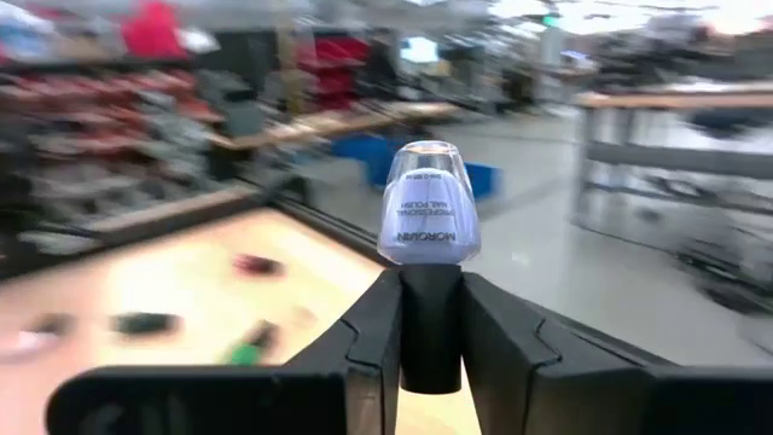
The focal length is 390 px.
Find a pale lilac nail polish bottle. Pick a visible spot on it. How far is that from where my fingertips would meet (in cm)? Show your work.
Where the fingertips would meet: at (426, 286), depth: about 10.9 cm
Pale lilac nail polish bottle: at (429, 220), depth: about 9.1 cm
Ahead = object depth - fingertip depth = 9.1 - 10.9 = -1.8 cm
Right of the fingertips: about -0.1 cm
Down from the fingertips: about -1.8 cm
Total distance = sqrt(ahead^2 + right^2 + down^2) = sqrt((-1.8)^2 + (-0.1)^2 + (-1.8)^2) = 2.5 cm
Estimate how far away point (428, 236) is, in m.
0.091
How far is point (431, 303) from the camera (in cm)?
9.1
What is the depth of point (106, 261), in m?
0.567
